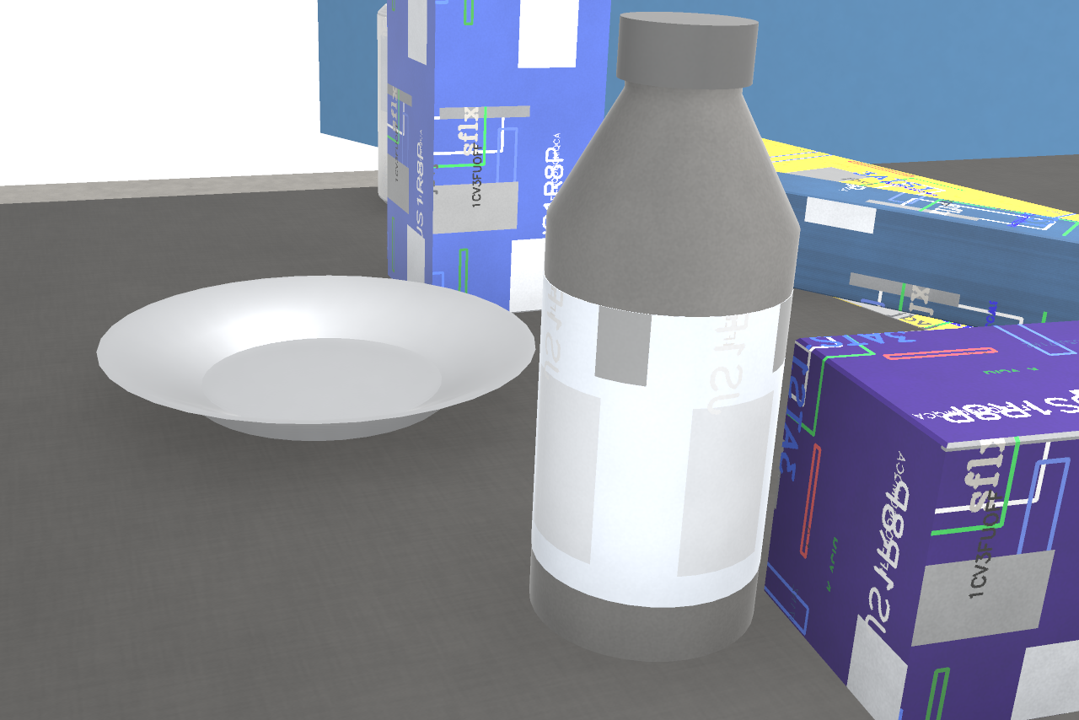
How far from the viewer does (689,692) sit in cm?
27.7

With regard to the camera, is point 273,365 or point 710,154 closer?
point 710,154

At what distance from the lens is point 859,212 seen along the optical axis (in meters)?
0.547

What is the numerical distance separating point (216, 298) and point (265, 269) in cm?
9.9

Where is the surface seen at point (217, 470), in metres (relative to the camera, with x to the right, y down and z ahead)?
(-0.099, 0.034, 0.372)

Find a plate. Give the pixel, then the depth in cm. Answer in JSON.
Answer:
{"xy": [316, 354], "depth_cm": 45.7}

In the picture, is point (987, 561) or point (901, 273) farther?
point (901, 273)

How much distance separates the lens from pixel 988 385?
0.268m

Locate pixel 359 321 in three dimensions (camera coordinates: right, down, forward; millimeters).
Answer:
(-71, -15, 481)

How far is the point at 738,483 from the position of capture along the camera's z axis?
27.7 centimetres

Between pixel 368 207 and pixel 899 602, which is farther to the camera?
pixel 368 207

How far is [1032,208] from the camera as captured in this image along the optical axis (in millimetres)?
758

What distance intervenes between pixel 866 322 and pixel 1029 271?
7.0 cm

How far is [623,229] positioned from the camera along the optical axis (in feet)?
0.837

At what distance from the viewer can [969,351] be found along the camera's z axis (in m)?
0.289

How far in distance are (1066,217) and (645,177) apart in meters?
0.572

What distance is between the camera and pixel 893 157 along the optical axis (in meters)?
3.868

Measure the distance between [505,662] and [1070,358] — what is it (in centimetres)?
15.2
